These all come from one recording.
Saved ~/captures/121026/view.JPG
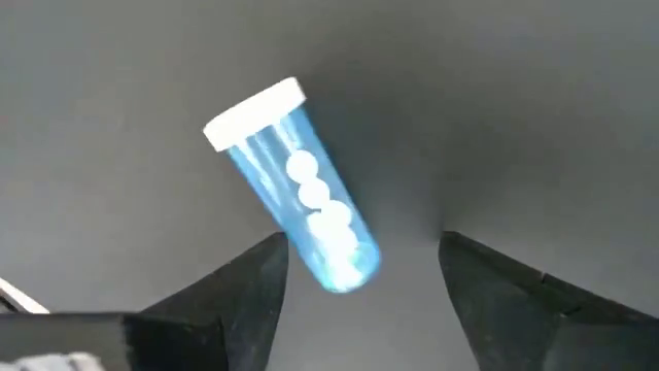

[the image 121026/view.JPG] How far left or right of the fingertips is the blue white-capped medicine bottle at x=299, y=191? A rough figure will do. I need to move sideways to line up with the blue white-capped medicine bottle at x=299, y=191, and the move is 2cm to the left.
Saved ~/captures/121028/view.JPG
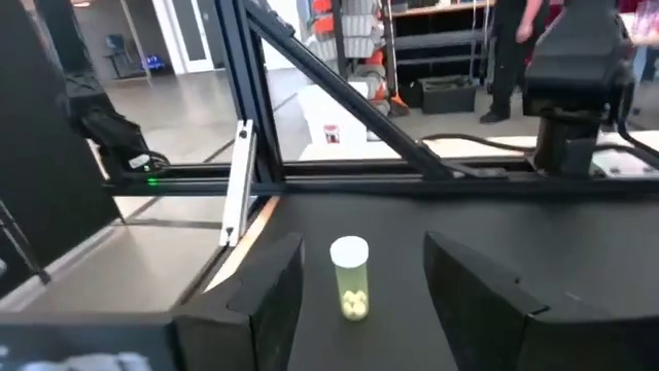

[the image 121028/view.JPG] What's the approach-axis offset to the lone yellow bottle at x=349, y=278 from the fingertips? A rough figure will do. In the gripper's forward direction, the gap from the tips to the lone yellow bottle at x=349, y=278 measures 10cm.
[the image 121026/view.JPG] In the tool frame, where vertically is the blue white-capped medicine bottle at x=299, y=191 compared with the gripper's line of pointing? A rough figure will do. In the gripper's frame, the blue white-capped medicine bottle at x=299, y=191 sits relative to its pointing line, up or down, at 2cm up.
